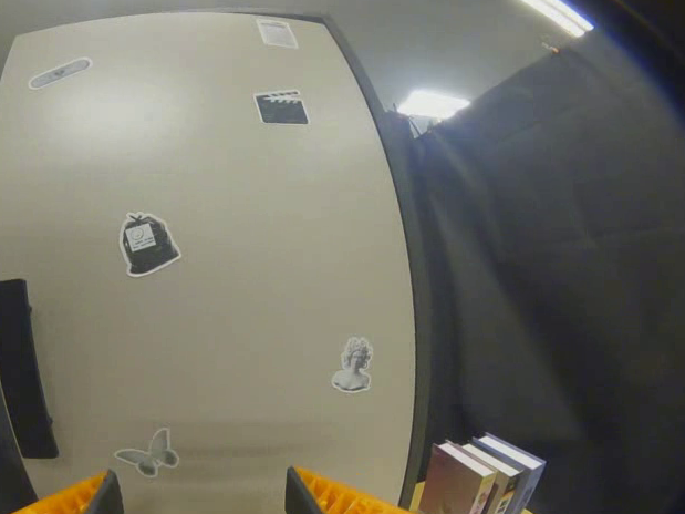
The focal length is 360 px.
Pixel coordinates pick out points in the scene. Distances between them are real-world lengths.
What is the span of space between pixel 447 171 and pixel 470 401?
76.5 cm

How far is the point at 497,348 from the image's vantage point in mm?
918

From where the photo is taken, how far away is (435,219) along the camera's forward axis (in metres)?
1.10

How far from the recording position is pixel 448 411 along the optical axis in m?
0.93

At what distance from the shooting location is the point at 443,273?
1.06 metres

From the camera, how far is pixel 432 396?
96.9 centimetres

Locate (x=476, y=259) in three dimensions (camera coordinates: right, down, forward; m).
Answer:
(0.394, -0.008, 1.011)

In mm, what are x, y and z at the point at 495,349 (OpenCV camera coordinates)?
(443, 255, 921)

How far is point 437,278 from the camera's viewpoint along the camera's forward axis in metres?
1.06

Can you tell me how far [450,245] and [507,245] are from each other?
181mm

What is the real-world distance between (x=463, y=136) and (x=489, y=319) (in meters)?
0.63

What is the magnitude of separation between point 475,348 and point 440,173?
0.60 meters

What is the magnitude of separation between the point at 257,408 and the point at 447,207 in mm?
997

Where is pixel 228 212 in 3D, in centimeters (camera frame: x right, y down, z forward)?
(-7.5, -3.6, 23.9)

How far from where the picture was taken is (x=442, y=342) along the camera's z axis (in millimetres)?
1002

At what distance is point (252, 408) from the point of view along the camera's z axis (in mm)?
220

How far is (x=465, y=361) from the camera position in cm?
95.6

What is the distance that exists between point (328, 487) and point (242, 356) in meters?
0.13
